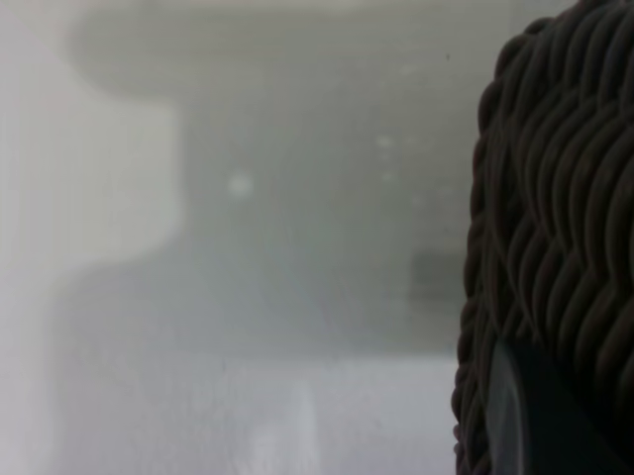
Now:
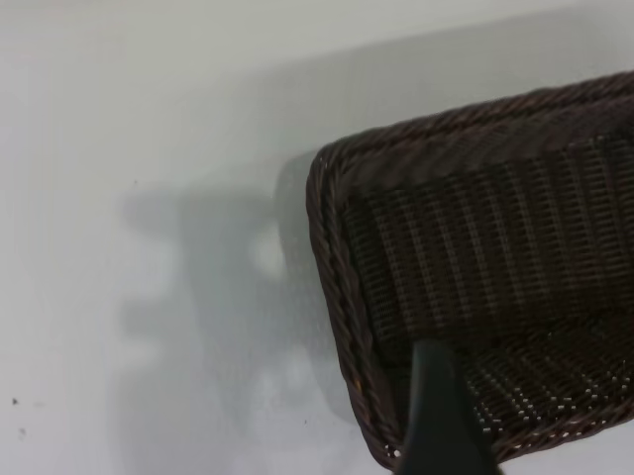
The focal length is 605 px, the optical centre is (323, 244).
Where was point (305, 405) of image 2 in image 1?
[311, 446]
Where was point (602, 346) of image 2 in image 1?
out of view
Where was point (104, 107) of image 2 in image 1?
out of view
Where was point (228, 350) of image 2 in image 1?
[195, 327]
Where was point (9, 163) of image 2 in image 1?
out of view
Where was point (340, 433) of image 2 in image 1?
out of view
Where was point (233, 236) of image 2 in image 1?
[253, 113]
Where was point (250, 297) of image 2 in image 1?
[258, 239]
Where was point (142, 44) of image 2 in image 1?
out of view
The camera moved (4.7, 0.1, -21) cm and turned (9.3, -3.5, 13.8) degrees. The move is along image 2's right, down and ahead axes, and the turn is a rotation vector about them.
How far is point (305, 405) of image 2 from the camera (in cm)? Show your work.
Same point in image 1: (311, 446)
Lens distortion: small
Corrected for the turn = (311, 446) rotated by (-9.3, 3.5, -13.8) degrees = (413, 555)
Shift in y = 555 - 405 = 150 px
Pixels from centre = 555 - 244 = 311 px
Depth = (focal length * move down - pixels from centre * move ahead) / shift = (605 * 0.1 - 311 * (-21)) / 150 = (60.5 - (-6531)) / 150 = 6591.5 / 150 = 43.9 cm
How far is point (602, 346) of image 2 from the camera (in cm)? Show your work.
Same point in image 1: out of view, so can't triangulate
Depth by eye: about 42.3 cm
